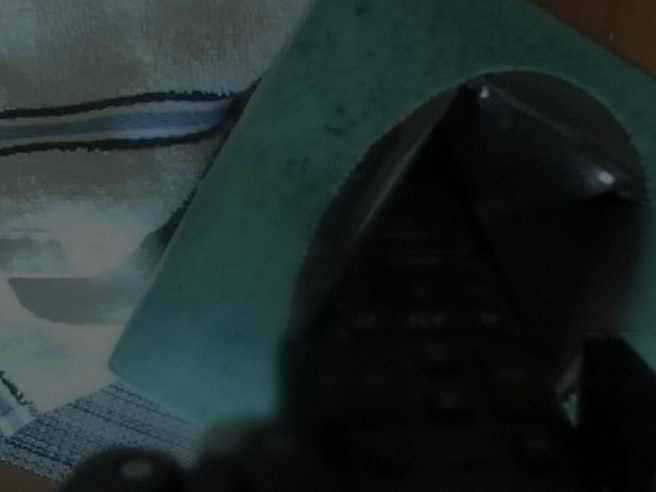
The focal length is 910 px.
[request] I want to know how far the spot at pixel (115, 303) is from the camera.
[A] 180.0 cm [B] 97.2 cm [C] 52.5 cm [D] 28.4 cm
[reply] [D] 28.4 cm
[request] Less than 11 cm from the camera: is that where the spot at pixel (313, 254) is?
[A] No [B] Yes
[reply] [A] No
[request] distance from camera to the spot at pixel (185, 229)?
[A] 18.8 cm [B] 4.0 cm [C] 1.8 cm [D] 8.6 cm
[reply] [A] 18.8 cm
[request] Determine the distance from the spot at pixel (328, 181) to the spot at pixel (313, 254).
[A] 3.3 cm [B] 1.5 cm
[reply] [B] 1.5 cm
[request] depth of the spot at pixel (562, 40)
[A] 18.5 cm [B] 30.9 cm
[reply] [A] 18.5 cm
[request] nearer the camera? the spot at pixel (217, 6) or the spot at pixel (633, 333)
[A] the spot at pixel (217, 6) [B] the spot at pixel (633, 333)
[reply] [B] the spot at pixel (633, 333)
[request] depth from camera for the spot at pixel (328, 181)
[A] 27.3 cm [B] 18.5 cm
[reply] [B] 18.5 cm
